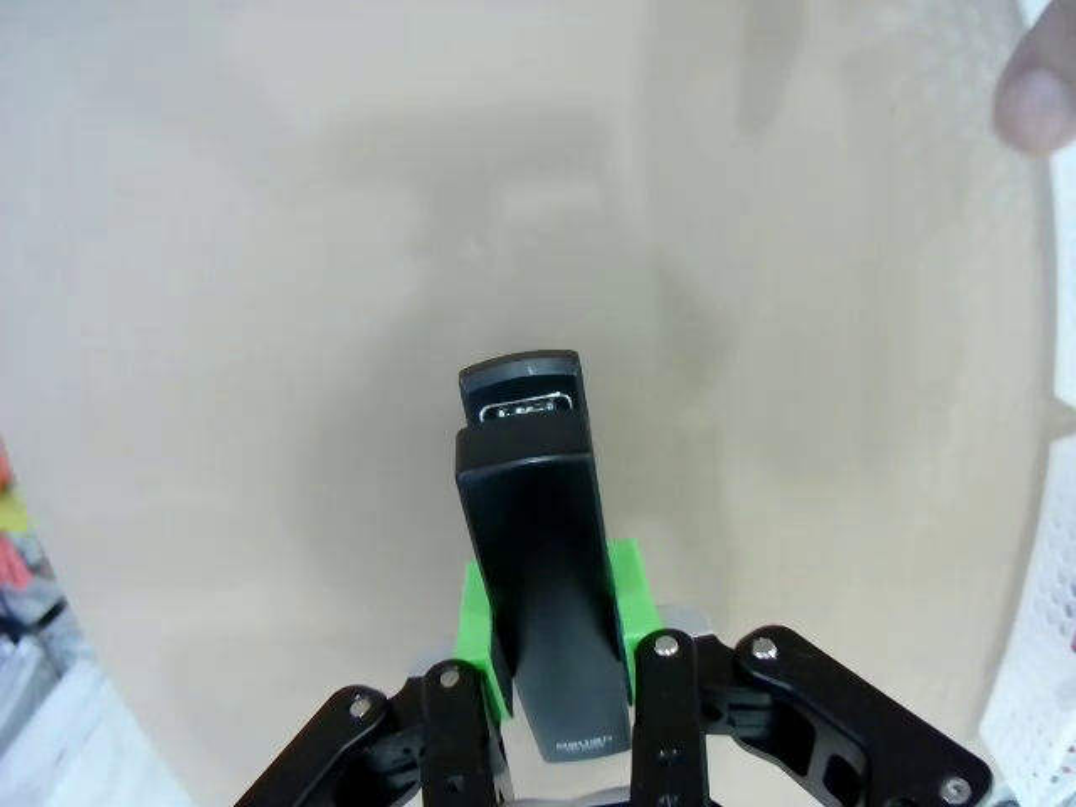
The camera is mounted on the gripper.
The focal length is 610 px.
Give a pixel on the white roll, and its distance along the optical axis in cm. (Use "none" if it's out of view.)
none
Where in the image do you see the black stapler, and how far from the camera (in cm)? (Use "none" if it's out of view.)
(x=533, y=506), 12cm
